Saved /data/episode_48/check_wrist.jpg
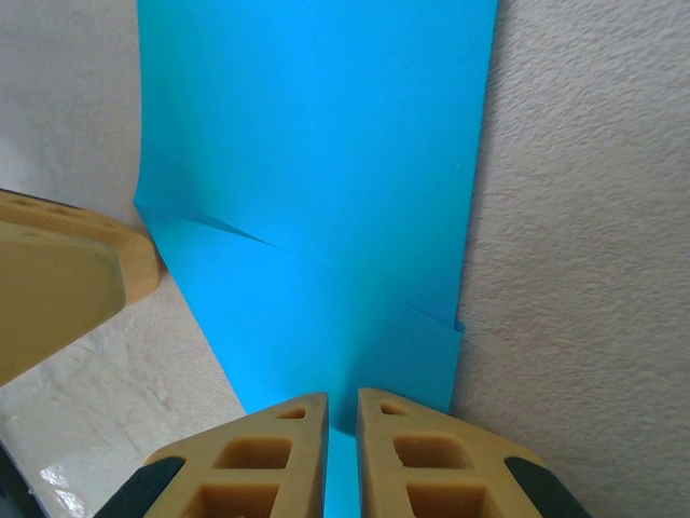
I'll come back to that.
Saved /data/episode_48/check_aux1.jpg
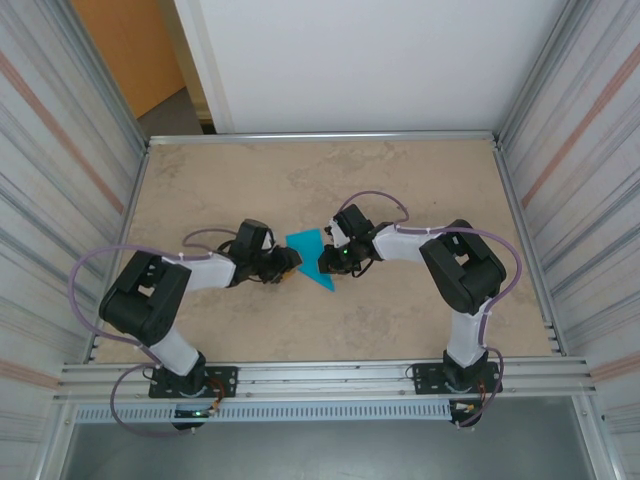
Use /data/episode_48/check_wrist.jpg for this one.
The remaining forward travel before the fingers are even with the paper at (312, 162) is 2 centimeters.
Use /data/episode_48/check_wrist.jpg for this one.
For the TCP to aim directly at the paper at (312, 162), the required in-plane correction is 1 centimeter left and 5 centimeters up.
